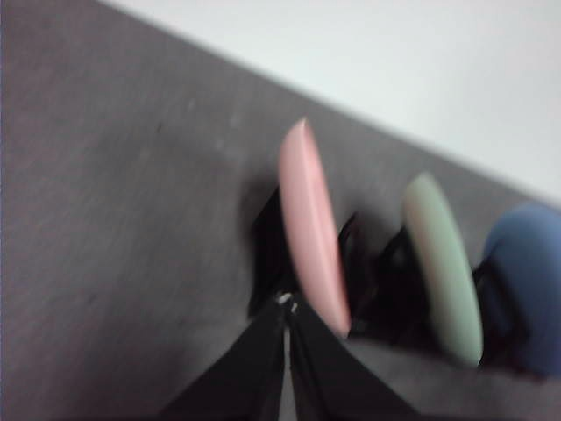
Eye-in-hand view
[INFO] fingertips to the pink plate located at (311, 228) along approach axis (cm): 15.8
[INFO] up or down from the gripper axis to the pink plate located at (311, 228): down
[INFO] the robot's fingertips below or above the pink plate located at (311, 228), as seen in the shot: below
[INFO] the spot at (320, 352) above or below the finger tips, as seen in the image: below
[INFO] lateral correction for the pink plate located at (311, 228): right
